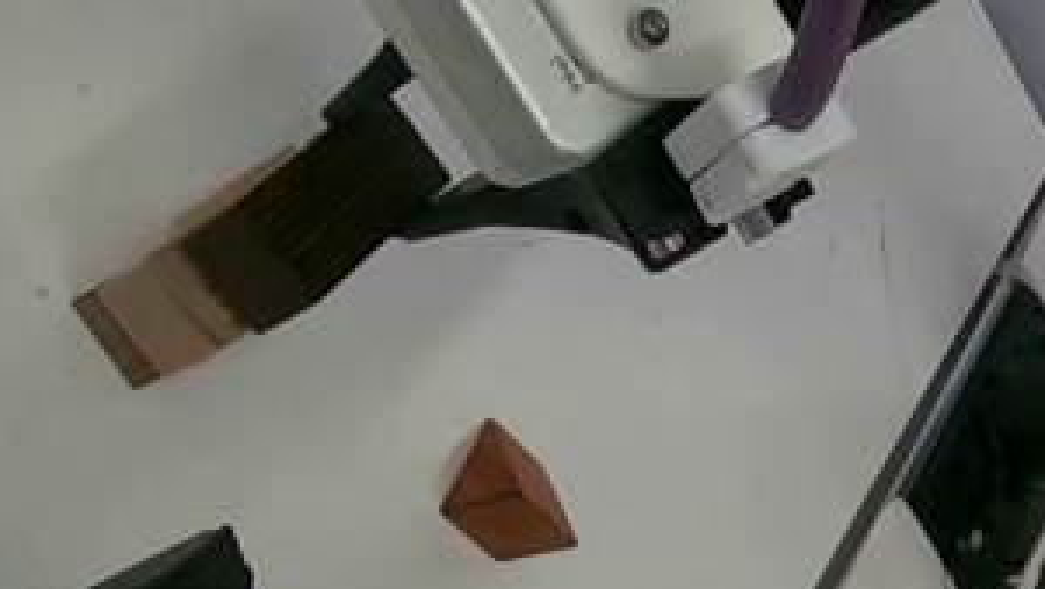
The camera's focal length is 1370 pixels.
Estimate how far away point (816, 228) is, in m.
0.649
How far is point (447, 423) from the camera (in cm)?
46.1
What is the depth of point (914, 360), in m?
0.686
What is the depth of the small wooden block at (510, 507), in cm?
47.4
